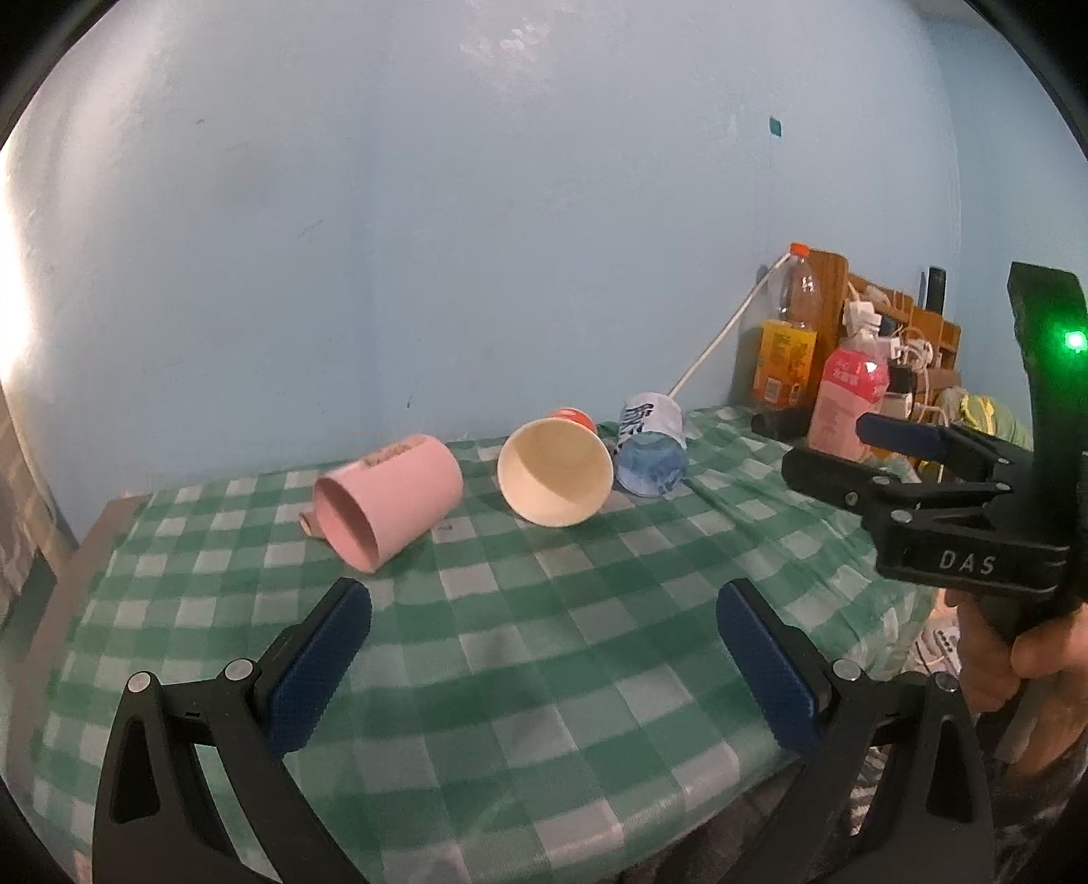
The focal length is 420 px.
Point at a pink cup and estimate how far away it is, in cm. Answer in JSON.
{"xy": [387, 500], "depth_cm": 24.9}
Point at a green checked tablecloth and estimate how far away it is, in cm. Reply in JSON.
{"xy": [544, 612], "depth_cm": 24.7}
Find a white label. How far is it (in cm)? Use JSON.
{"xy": [655, 415], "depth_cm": 36.6}
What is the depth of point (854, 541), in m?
0.30
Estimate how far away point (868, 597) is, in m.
0.24
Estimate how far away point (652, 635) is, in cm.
23.1
